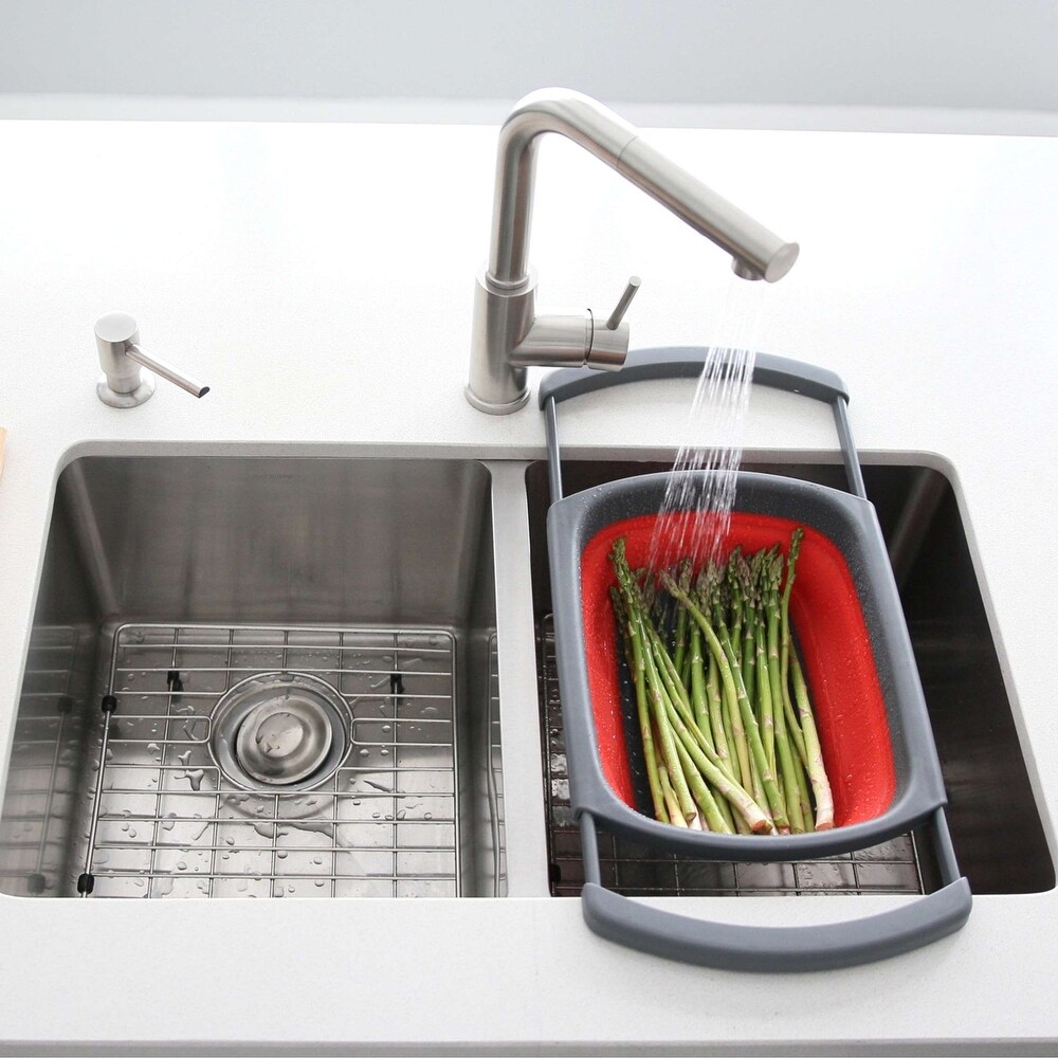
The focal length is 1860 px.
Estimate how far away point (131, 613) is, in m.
1.480
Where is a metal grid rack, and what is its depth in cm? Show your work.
Position in the image: (277, 831)
Endpoints: (99, 777), (455, 761)
Span in the image = sqrt((455 - 99)^2 + (777 - 761)^2) = 356 px
Physical span ≈ 26.8 cm
Depth = focal length * physical span / span in the image = 1860 * 26.8 / 356 = 140.0 cm
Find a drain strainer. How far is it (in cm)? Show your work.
Position in the image: (279, 731)
Endpoints: (210, 741), (348, 723)
Span in the image = sqrt((348 - 210)^2 + (741 - 723)^2) = 139 px
Physical span ≈ 10.7 cm
Depth = focal length * physical span / span in the image = 1860 * 10.7 / 139 = 143.2 cm
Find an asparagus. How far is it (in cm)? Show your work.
Position in the image: (723, 695)
Endpoints: (685, 560), (761, 831)
Span in the image = sqrt((761 - 685)^2 + (831 - 560)^2) = 281 px
Physical span ≈ 20.2 cm
Depth = focal length * physical span / span in the image = 1860 * 20.2 / 281 = 133.7 cm
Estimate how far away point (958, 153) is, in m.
1.675
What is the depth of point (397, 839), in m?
1.376
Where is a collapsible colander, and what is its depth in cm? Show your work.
Position in the image: (833, 667)
Endpoints: (651, 353), (837, 963)
Span in the image = sqrt((837 - 651)^2 + (963 - 353)^2) = 638 px
Physical span ≈ 44.0 cm
Depth = focal length * physical span / span in the image = 1860 * 44.0 / 638 = 128.3 cm
